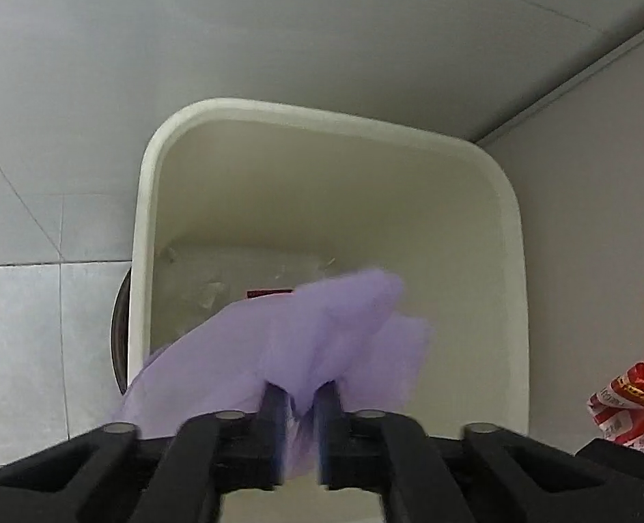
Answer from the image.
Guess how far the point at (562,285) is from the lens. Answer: Maybe 0.275 metres.
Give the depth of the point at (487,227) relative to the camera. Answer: Roughly 0.298 metres.
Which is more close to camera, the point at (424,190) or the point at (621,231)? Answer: Looks like the point at (621,231).
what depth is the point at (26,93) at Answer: I'd estimate 0.218 metres.
